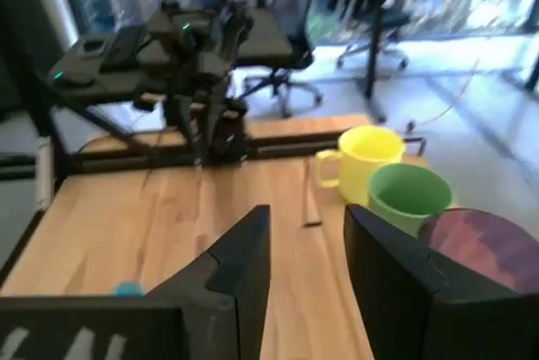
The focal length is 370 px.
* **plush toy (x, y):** Not in this picture.
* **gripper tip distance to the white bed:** Not in the image.
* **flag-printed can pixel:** Flag-printed can not found.
